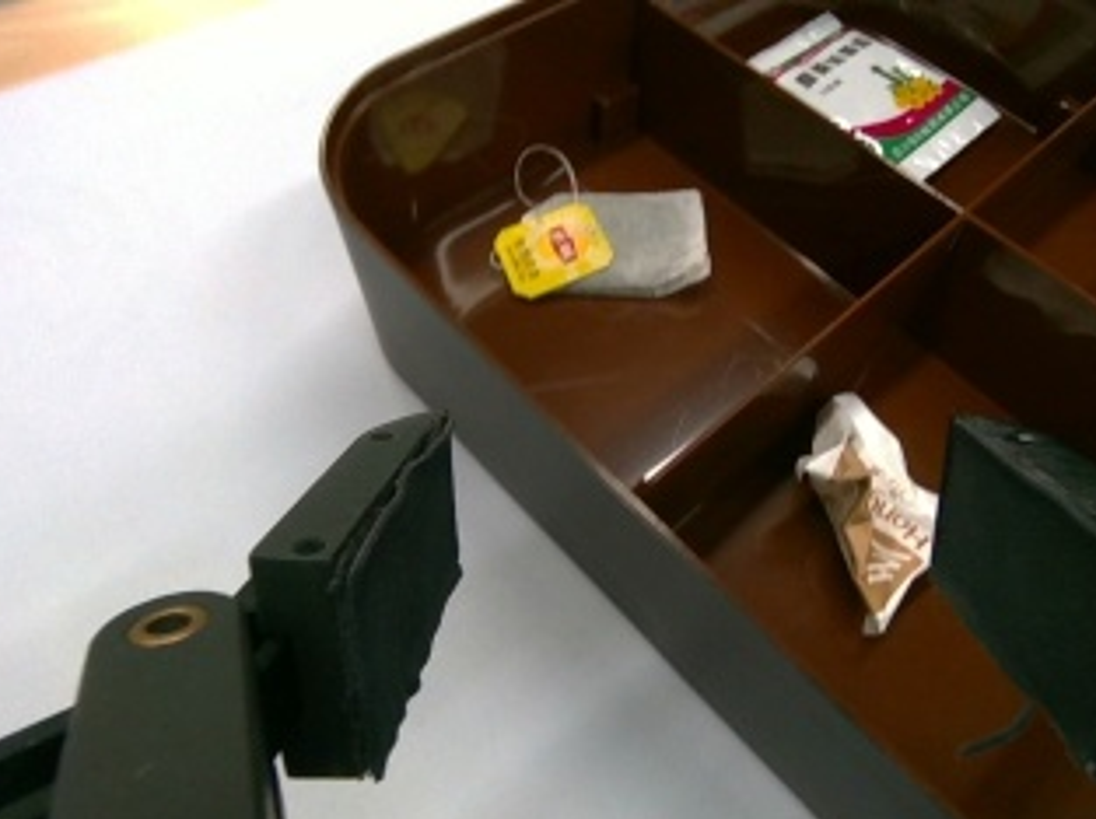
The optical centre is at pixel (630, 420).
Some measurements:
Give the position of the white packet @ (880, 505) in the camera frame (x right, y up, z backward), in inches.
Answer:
(2.5, -0.9, -7.7)
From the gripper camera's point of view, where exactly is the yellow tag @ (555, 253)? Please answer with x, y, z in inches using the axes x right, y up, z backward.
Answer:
(-0.9, 2.0, -9.2)
